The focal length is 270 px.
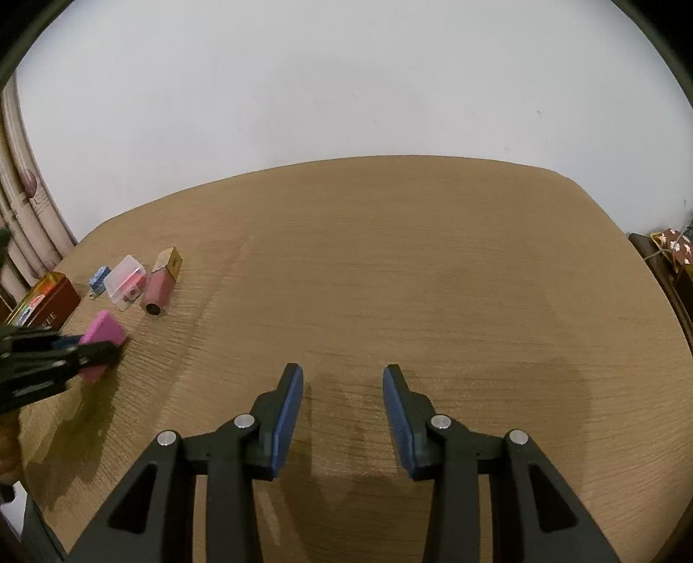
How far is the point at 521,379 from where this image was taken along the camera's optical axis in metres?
0.143

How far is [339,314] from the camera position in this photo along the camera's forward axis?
20.5 centimetres

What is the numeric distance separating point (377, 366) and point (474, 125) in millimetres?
439

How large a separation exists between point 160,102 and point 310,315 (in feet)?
1.898

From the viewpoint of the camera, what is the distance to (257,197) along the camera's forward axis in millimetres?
369

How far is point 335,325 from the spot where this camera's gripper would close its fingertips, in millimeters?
72

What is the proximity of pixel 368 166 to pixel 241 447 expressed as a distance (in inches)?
16.63

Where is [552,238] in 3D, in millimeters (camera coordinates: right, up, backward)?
(236, 65, -234)

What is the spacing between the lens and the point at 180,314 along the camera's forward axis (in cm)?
22.6

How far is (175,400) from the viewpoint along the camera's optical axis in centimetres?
16.4

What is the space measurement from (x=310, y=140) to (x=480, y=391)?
0.476 metres

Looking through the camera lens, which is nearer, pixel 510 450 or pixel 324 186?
pixel 510 450

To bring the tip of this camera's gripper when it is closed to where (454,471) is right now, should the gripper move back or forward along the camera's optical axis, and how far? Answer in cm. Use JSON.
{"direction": "back", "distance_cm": 7.3}

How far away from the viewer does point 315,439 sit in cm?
13.8

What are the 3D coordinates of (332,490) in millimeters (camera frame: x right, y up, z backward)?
(-7, -104, -116)

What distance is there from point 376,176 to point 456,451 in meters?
0.376

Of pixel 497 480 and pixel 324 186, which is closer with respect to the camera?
pixel 497 480

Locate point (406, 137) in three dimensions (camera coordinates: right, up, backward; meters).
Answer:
(0.106, 0.278, -0.403)

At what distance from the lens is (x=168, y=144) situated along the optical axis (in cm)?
43.1

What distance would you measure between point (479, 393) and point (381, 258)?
0.478 feet

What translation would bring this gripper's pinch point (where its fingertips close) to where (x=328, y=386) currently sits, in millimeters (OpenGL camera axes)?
(-12, -20, -34)

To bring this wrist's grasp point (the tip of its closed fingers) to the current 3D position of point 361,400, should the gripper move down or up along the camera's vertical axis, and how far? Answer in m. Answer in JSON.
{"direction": "down", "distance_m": 0.027}

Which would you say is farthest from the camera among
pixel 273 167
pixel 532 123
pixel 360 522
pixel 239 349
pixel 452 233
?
pixel 273 167

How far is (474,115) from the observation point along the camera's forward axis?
0.342 meters

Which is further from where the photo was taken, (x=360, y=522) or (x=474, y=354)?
(x=474, y=354)

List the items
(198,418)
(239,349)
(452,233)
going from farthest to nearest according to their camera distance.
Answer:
(452,233)
(239,349)
(198,418)

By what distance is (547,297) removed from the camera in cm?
18.4
